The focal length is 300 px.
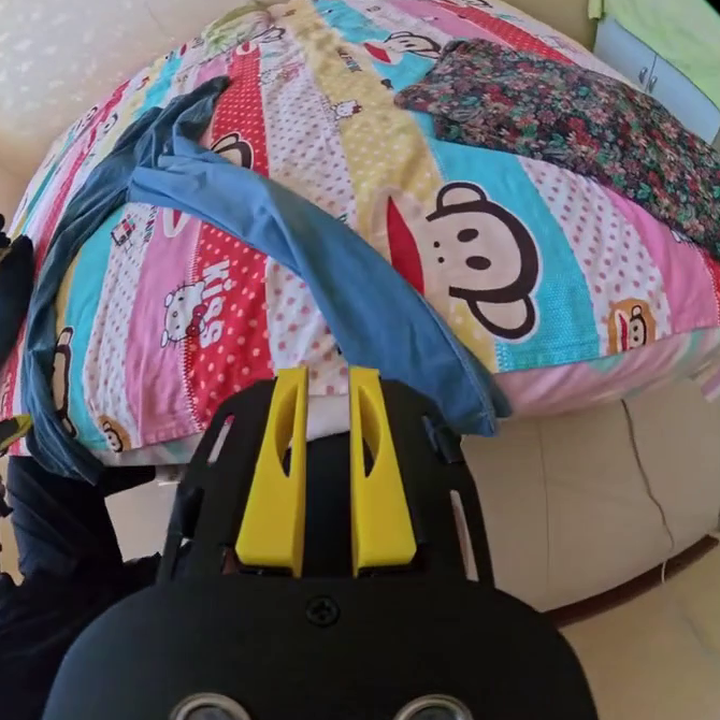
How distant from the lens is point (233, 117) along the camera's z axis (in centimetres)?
40.9

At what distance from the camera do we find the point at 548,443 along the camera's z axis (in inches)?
30.37

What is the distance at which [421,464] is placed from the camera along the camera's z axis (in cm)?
7.9

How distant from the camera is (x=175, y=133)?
1.271ft

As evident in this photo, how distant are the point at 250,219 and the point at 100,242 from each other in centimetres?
36.2

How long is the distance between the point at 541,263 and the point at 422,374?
0.534 feet

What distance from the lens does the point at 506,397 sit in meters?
0.25

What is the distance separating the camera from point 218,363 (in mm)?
272

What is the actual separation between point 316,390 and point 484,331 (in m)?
0.15

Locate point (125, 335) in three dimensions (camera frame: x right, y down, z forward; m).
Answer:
(-0.300, -0.036, 0.312)

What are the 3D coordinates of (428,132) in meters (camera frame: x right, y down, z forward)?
(0.096, -0.290, 0.323)

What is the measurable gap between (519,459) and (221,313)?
2.754ft

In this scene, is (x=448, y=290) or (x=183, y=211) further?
(x=183, y=211)

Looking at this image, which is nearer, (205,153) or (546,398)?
(546,398)

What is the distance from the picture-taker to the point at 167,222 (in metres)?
0.36

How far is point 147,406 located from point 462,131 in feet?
1.65

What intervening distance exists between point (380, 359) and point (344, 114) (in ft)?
1.23

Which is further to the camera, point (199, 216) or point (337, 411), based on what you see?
point (199, 216)

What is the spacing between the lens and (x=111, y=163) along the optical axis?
437 mm

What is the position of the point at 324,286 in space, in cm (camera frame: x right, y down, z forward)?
(-3.1, -6.5, 25.8)

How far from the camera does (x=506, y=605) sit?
0.141 feet
